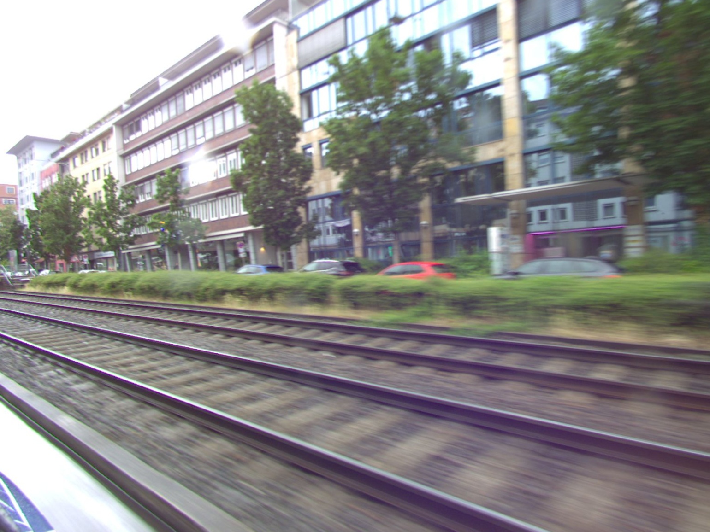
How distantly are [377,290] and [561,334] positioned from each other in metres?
4.58

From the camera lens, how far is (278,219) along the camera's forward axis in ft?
87.3

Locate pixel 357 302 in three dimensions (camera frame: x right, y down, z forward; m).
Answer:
(0.08, 0.91, 11.71)

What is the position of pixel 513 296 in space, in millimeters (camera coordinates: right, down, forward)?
(2980, 551, 8527)

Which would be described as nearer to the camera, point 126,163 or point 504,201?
point 504,201

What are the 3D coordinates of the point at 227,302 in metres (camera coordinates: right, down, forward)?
(-3.97, 1.11, 14.60)

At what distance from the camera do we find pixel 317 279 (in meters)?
12.7

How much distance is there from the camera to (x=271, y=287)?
44.2 ft

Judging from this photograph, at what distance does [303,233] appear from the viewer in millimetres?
26304

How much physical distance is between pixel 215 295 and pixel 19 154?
8303 centimetres

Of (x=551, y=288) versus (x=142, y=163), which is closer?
(x=551, y=288)

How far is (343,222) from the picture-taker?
1095 inches

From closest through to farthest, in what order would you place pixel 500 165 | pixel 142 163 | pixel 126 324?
pixel 126 324
pixel 500 165
pixel 142 163

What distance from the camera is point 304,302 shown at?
515 inches

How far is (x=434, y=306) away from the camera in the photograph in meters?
9.87

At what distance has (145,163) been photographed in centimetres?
4637

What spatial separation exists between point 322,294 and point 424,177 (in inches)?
501

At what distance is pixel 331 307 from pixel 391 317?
10.1 ft

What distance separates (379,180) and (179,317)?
9.63 m

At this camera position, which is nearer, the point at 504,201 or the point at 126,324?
the point at 126,324

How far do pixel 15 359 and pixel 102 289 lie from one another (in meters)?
16.3

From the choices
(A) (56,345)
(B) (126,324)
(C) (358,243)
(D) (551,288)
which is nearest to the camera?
(D) (551,288)

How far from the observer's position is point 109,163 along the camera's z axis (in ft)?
176
